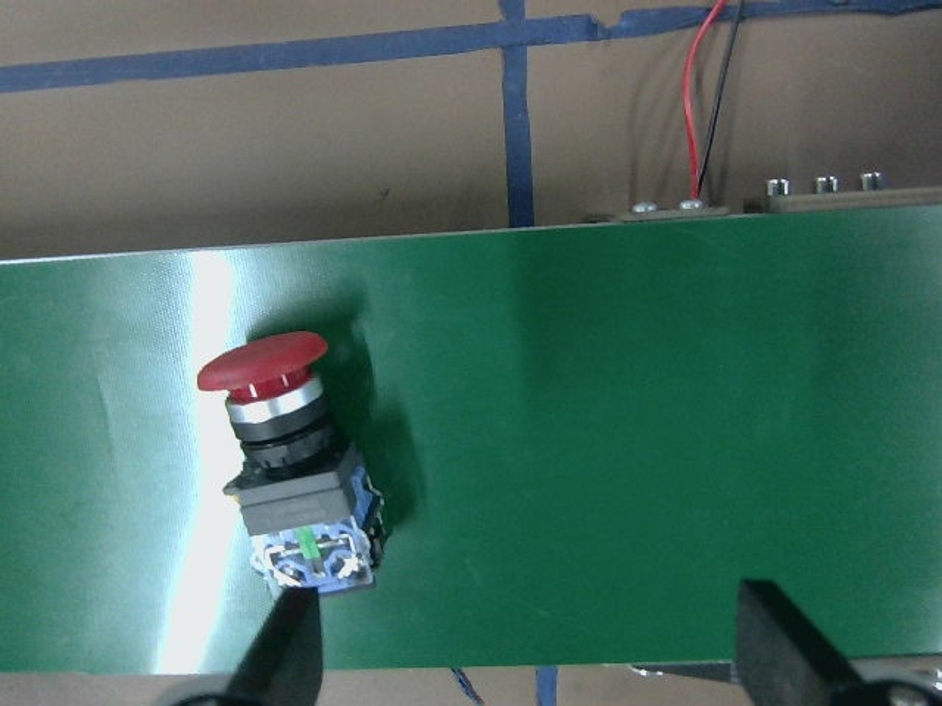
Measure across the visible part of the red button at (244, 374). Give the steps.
Actual size ≈ 3.8 cm
Opposite edges: (199, 387), (325, 351)
Size in pixels = sqrt((325 - 199)^2 + (387 - 351)^2) = 131 px
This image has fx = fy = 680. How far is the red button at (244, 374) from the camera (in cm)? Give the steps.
Distance from the camera = focal length * actual size / size in pixels = 680 * 3.8 / 131 = 19.7 cm
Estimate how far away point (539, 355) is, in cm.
22.2
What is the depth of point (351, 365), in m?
0.23
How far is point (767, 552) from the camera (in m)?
0.23
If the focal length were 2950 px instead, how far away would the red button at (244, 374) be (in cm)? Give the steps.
Distance from the camera = focal length * actual size / size in pixels = 2950 * 3.8 / 131 = 85.6 cm
